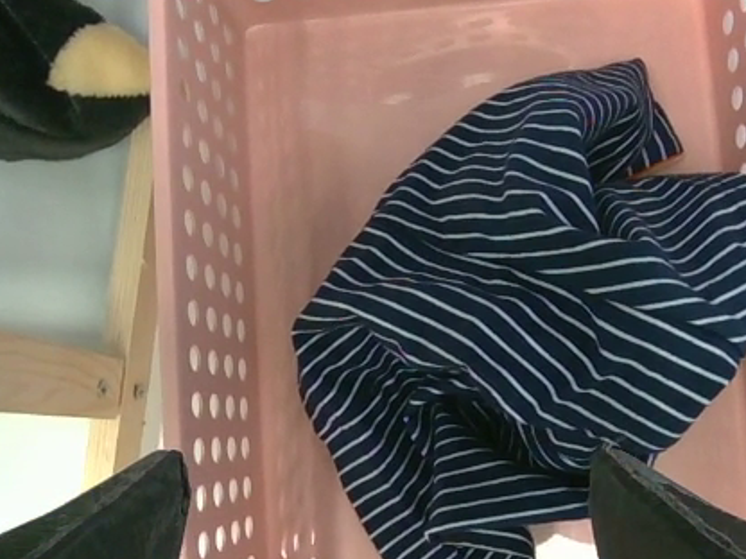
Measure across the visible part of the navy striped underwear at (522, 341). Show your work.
Physical size: about 12.4 cm
Edges: (374, 210), (654, 457)
Apparent size = sqrt((654 - 374)^2 + (457 - 210)^2) = 373 px
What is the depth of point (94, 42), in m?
0.285
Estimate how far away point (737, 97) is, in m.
0.288
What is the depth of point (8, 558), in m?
0.091
